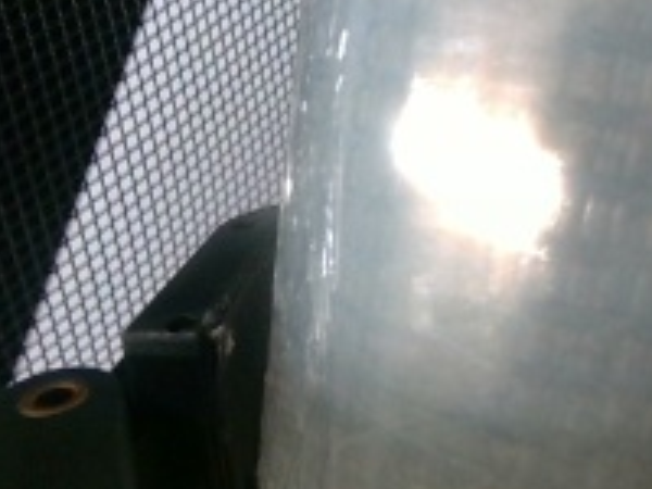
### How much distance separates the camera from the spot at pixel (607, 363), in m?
The distance between the lens and the spot at pixel (607, 363) is 0.063 meters.

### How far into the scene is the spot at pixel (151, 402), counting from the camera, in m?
The distance from the camera to the spot at pixel (151, 402) is 0.083 meters.

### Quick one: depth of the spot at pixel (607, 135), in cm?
Along the camera's viewing axis, the spot at pixel (607, 135) is 5.8 centimeters out.

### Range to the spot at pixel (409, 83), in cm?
The z-distance from the camera to the spot at pixel (409, 83) is 6.5 centimeters.

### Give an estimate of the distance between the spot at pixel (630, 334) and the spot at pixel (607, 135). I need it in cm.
The actual distance between the spot at pixel (630, 334) and the spot at pixel (607, 135) is close to 1.8 centimeters.

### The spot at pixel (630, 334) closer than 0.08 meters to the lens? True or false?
True.

